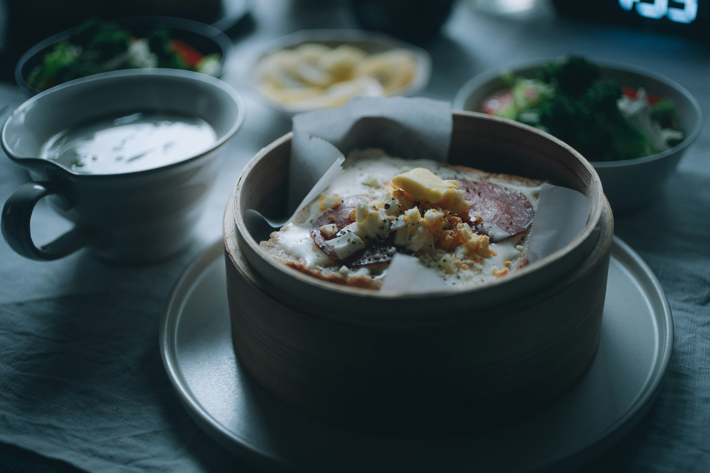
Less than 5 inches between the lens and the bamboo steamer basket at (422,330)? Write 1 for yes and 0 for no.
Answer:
0
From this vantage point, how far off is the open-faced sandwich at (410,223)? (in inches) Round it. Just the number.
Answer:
11
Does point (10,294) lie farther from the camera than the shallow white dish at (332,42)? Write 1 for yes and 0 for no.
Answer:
0
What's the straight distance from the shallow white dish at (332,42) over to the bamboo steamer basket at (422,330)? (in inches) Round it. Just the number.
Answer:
16
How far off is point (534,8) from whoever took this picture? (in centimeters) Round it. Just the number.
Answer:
73
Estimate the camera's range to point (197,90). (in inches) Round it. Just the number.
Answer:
16
